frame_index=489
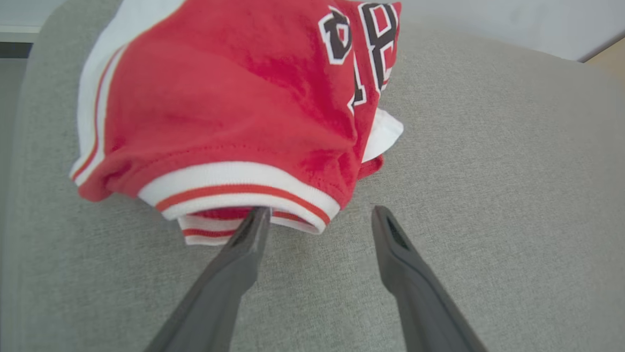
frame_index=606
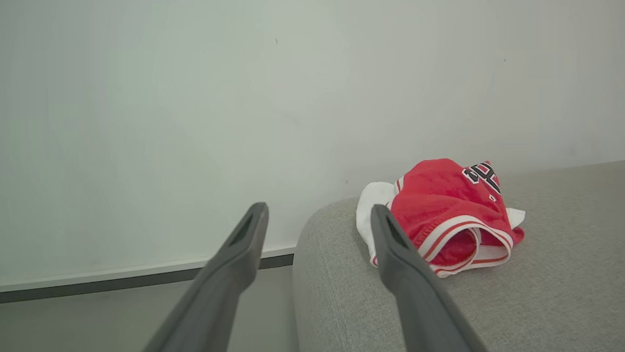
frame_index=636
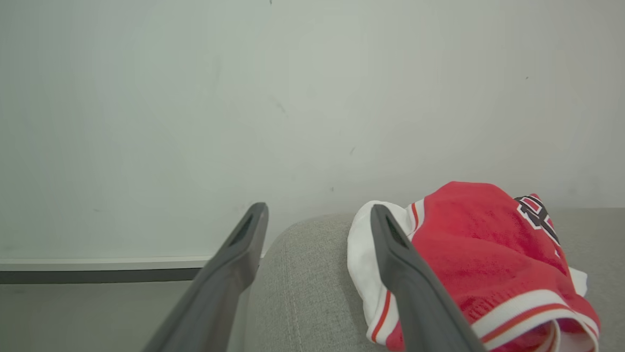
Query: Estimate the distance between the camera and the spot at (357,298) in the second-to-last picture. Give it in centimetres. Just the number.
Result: 26.4
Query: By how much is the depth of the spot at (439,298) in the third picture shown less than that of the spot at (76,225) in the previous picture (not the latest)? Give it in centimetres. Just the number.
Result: 56.3
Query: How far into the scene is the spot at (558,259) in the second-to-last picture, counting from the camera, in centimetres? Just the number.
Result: 24.3
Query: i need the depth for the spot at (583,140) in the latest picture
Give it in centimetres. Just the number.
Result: 62.0
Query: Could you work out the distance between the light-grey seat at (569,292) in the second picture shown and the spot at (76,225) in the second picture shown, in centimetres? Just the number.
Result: 90.8
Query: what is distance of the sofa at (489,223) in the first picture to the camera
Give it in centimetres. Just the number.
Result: 17.7
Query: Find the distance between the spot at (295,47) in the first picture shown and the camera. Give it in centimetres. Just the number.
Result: 11.9
